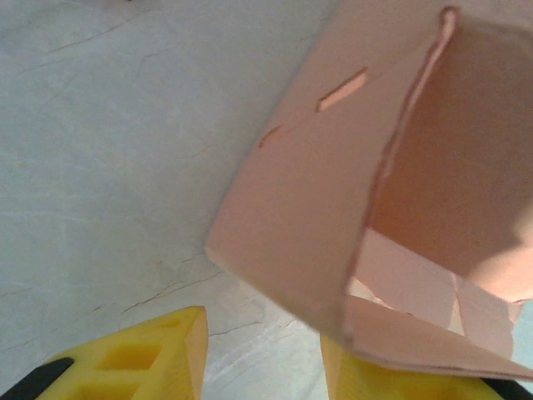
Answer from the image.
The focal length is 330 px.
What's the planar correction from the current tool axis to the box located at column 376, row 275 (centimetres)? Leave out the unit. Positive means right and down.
(+5.3, +2.5)
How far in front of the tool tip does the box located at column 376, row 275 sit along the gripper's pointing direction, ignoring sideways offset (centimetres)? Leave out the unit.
5.3
